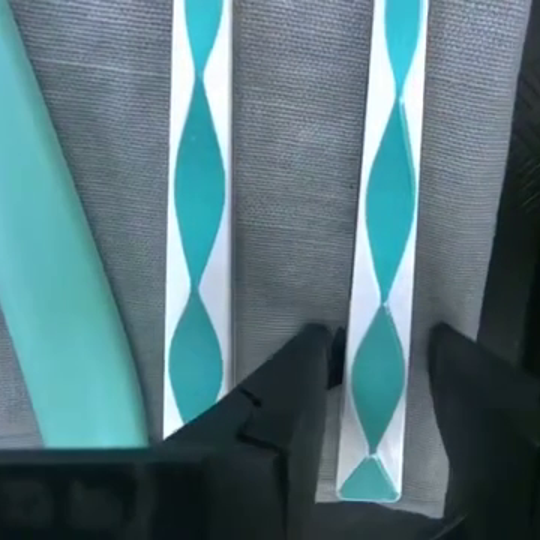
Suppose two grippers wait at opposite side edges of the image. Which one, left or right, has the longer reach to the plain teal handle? right
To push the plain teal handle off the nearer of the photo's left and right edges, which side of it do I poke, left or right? right
